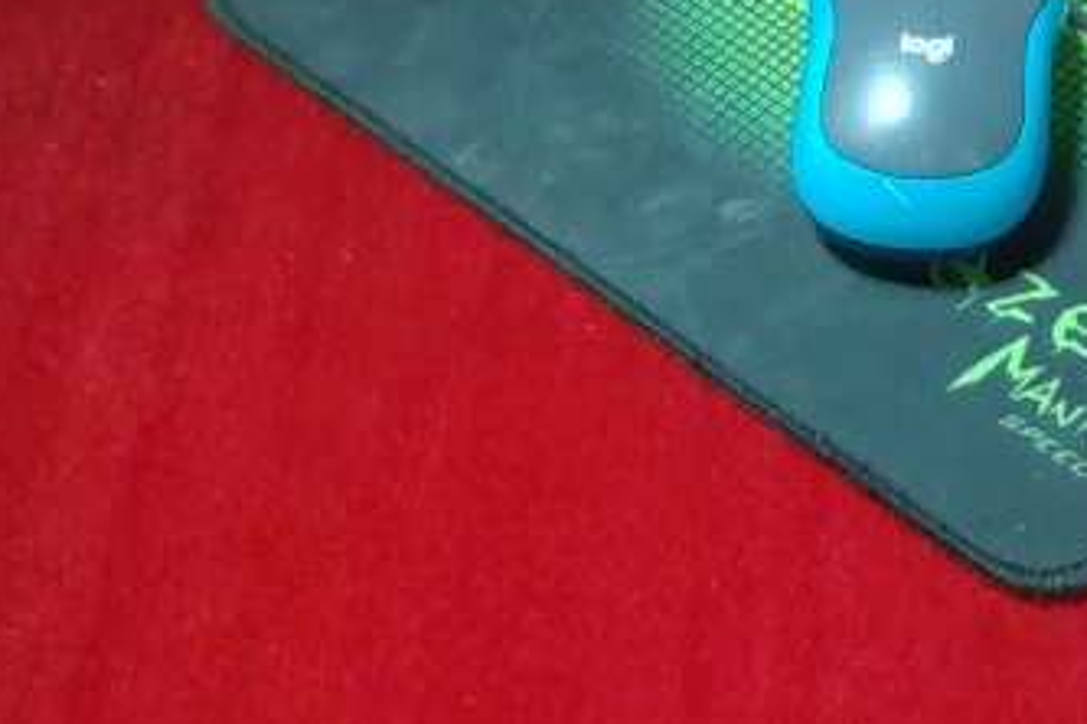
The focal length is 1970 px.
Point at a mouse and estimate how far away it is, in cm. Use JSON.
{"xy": [931, 44], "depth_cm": 42.0}
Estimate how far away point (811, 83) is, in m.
0.43
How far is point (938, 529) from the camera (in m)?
0.41
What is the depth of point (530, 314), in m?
0.44
